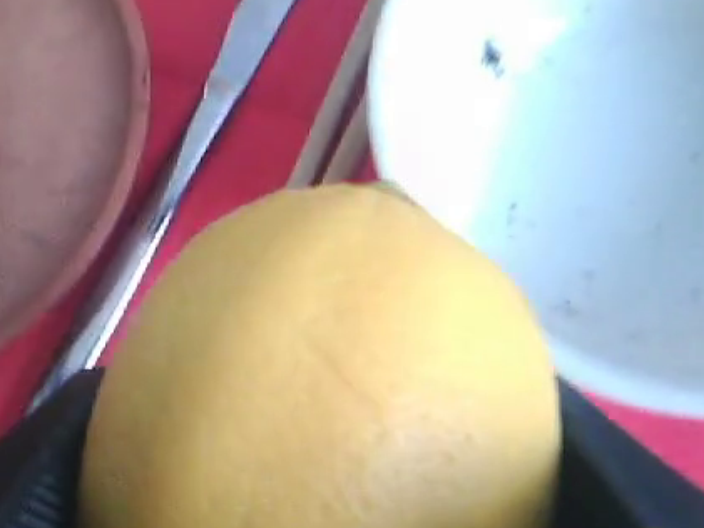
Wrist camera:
How far back from the lens is the yellow lemon @ <323, 416>? 3.2 inches
Tell me the distance between the camera and the white bowl @ <632, 116>. 8.5 inches
Which is the closer of the two, point <144, 30> or point <57, 527>? Point <57, 527>
Which is closest to the camera between point <54, 40> and point <489, 385>? Point <489, 385>
Please report the distance between the lens and point <413, 485>. 3.2 inches
